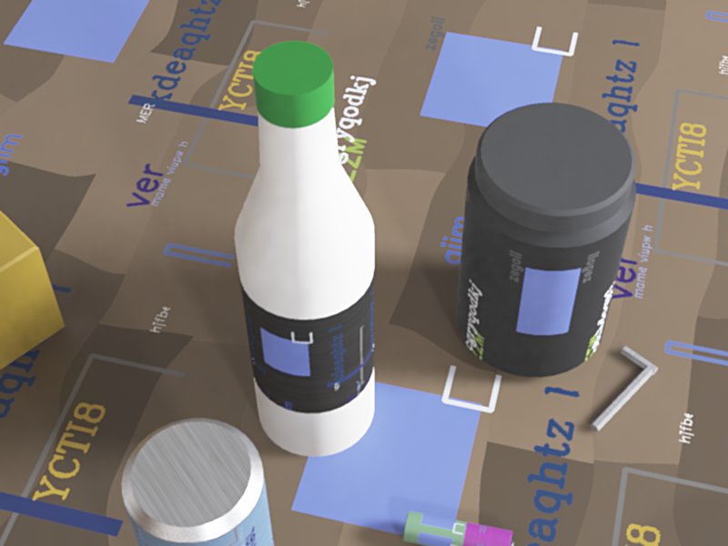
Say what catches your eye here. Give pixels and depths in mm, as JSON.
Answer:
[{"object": "hex key", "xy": [628, 390], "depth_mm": 631}, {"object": "jar", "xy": [543, 237], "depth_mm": 554}]

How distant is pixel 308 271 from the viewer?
50.3 centimetres

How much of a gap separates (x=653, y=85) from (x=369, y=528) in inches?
14.27

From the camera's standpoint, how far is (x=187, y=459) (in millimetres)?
459

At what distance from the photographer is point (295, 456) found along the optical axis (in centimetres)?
61.4

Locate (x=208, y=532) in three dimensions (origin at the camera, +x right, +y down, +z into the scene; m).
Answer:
(-0.056, 0.094, 0.443)

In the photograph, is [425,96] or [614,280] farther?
[425,96]

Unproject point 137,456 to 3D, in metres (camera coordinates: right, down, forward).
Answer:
(-0.085, 0.069, 0.460)

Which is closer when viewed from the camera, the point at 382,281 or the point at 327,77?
the point at 327,77

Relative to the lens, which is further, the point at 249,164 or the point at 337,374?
the point at 249,164

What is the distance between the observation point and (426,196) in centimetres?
72.5

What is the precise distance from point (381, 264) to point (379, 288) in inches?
0.70

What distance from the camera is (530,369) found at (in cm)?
63.0

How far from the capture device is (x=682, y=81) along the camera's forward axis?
0.79 meters

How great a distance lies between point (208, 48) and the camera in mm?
810

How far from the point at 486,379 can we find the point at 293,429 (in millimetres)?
111

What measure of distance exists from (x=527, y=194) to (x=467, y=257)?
6.6 cm

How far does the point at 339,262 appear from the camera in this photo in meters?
0.51
